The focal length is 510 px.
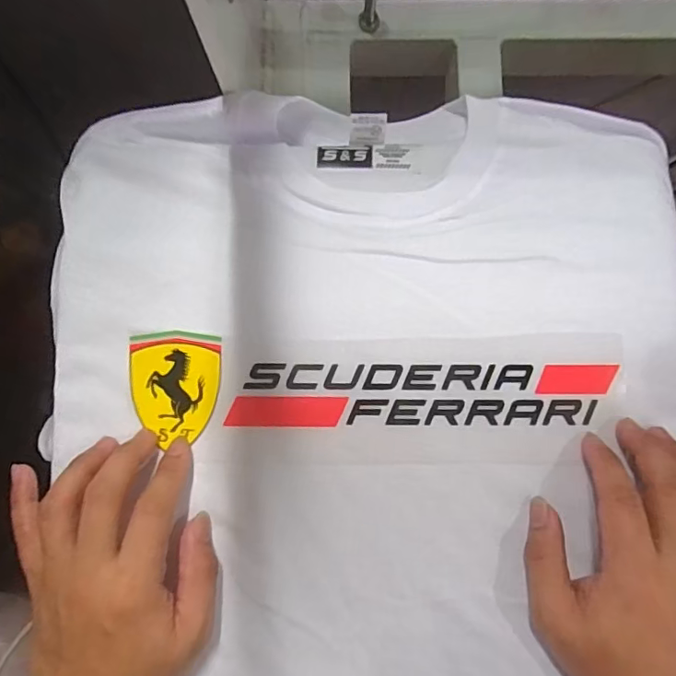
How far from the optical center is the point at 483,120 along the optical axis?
0.365 m

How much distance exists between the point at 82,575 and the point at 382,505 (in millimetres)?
171

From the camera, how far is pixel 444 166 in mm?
354

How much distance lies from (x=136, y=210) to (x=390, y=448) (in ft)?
0.758

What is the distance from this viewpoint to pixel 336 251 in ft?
1.095

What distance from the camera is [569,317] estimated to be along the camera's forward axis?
333mm

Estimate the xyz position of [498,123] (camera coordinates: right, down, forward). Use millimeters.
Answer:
(114, -152, 363)

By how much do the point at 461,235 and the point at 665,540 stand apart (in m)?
0.210

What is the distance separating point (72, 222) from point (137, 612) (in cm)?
24.7

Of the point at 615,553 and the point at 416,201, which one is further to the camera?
the point at 416,201

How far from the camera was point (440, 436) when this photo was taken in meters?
0.323

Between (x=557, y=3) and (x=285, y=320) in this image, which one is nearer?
(x=285, y=320)

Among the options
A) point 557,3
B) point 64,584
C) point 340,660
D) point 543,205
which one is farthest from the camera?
point 557,3

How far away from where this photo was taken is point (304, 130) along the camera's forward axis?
0.390 meters

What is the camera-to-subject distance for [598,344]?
331 mm

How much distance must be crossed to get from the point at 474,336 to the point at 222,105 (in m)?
0.229

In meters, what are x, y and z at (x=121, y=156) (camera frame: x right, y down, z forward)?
(-0.151, -0.127, 0.358)

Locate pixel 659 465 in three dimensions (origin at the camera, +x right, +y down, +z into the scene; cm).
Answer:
(18.1, 7.2, 28.9)

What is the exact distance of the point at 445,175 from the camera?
1.155ft

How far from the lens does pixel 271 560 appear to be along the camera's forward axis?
31.8cm

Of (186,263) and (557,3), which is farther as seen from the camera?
(557,3)

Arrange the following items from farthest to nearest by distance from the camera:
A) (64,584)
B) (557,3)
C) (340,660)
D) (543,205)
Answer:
1. (557,3)
2. (543,205)
3. (340,660)
4. (64,584)

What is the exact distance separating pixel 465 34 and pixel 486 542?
0.447 m
